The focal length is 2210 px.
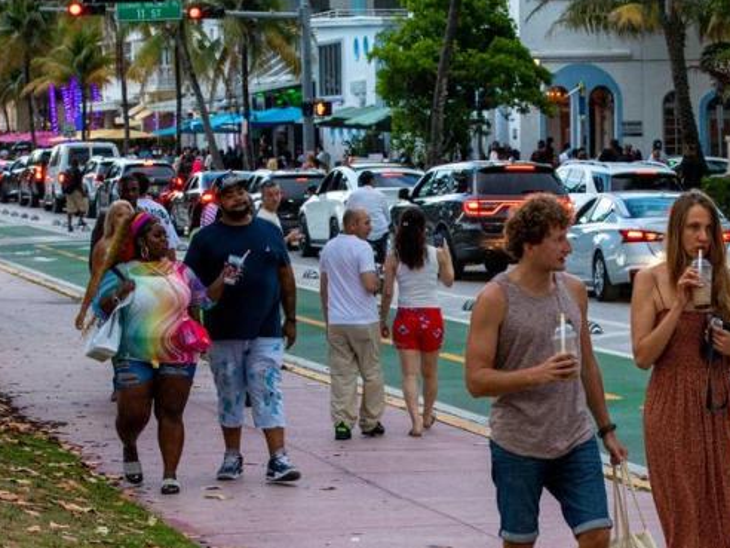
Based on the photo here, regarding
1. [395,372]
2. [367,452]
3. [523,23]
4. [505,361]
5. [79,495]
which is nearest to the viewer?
[505,361]

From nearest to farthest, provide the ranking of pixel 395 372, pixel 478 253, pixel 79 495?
1. pixel 79 495
2. pixel 395 372
3. pixel 478 253

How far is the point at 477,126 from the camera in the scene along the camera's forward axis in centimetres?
5418

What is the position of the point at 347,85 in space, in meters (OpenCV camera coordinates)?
(-0.56, -6.24, 73.32)

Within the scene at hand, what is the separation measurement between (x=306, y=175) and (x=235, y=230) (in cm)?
3042

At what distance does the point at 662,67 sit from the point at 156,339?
52.2 m

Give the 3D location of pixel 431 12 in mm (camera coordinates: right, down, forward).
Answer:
(1585, -6274, 53053)

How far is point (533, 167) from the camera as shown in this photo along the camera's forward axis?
33.3 metres

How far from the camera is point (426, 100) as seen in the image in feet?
177

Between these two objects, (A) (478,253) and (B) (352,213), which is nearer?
(B) (352,213)

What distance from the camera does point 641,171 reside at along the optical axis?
33818 millimetres

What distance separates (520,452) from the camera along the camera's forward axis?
7.98 m

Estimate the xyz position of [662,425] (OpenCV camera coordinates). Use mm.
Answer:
(1108, 564, 8186)

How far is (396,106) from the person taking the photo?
180 ft

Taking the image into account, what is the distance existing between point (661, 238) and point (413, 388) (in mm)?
13014

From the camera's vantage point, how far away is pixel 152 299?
1295 centimetres

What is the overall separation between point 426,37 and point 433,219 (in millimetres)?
19763

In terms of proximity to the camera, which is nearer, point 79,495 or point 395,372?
point 79,495

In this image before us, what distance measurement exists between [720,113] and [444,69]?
21.1 metres

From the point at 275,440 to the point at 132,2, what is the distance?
1452 inches

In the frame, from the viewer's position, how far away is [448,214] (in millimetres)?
33355

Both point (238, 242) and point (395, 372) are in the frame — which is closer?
point (238, 242)

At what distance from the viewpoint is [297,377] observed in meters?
20.8
